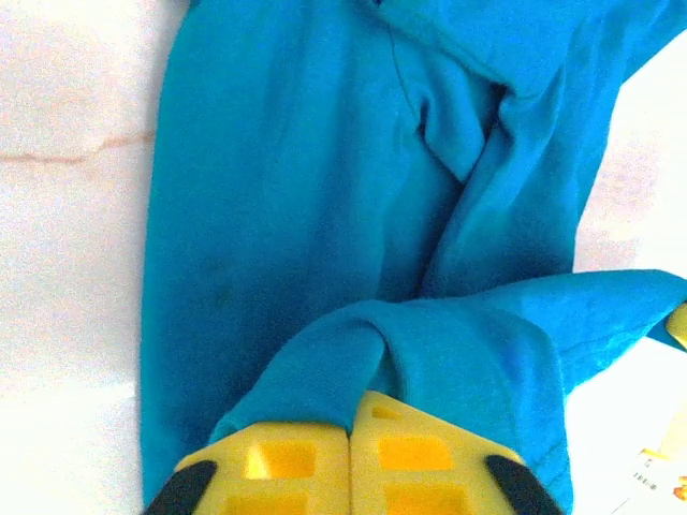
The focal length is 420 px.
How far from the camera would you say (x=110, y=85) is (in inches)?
4.04

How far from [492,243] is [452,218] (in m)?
0.026

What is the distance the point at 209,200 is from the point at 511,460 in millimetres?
98

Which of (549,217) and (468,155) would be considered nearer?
(468,155)

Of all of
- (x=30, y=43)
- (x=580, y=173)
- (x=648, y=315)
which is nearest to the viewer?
(x=30, y=43)

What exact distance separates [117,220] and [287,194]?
0.160 feet

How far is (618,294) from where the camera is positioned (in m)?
0.182

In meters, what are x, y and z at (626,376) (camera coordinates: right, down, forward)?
(0.272, 0.115, 0.402)

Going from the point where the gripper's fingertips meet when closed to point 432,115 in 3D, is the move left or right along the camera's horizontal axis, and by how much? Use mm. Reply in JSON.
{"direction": "right", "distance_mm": 29}

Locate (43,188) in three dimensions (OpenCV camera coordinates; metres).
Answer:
(-0.074, -0.017, 0.102)

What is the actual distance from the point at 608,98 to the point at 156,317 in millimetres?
229

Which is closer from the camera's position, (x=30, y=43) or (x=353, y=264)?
(x=30, y=43)

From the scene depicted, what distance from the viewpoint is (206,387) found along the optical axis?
137 mm

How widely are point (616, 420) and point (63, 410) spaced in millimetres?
495

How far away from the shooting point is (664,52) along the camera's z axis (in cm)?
24.1

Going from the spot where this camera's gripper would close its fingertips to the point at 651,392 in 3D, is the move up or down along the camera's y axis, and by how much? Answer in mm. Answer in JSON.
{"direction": "down", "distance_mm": 117}

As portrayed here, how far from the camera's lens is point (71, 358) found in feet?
0.390

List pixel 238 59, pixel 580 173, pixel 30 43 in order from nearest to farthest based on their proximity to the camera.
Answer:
pixel 30 43
pixel 238 59
pixel 580 173

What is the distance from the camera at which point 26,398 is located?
0.116 metres

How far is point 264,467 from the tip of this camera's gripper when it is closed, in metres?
0.028

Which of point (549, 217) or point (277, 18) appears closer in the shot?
point (277, 18)

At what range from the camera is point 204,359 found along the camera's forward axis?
0.441 feet

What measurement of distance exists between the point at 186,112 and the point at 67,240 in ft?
0.150

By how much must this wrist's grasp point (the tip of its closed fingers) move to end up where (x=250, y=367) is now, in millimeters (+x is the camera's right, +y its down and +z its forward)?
(-33, 2, 48)

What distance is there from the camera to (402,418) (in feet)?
0.252

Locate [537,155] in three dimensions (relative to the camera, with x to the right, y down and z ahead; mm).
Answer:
(78, -41, 170)

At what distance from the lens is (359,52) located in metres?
0.129
